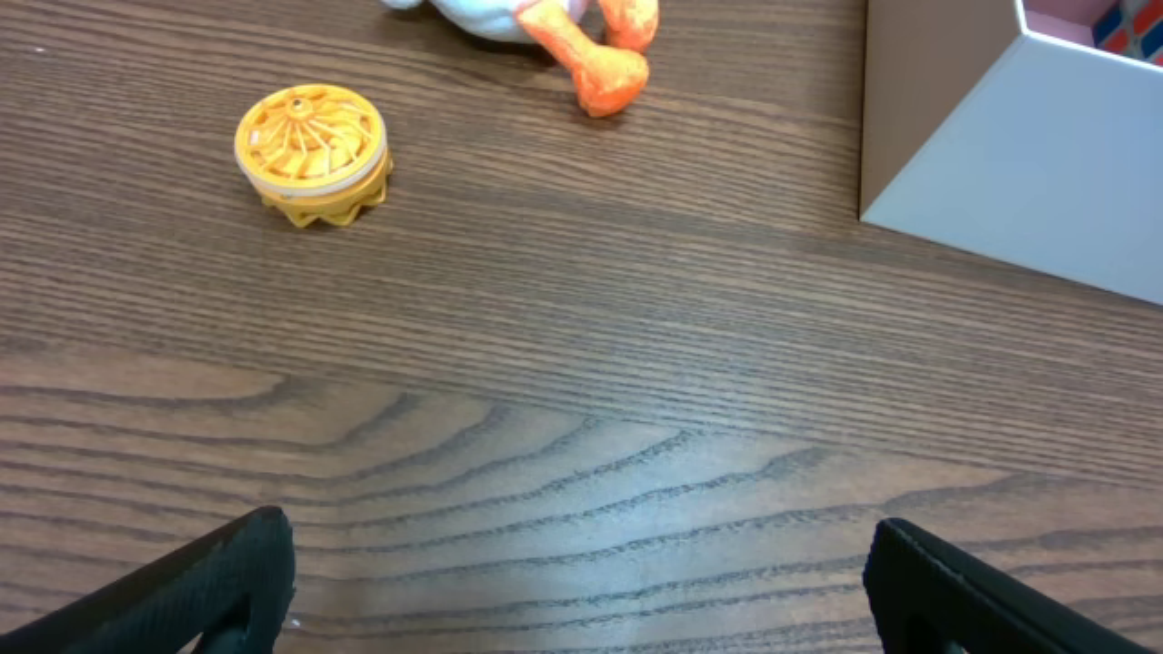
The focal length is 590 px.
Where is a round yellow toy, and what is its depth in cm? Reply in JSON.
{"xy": [313, 155], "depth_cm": 20.2}
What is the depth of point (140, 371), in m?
0.19
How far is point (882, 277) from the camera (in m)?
0.24
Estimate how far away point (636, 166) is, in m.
0.25
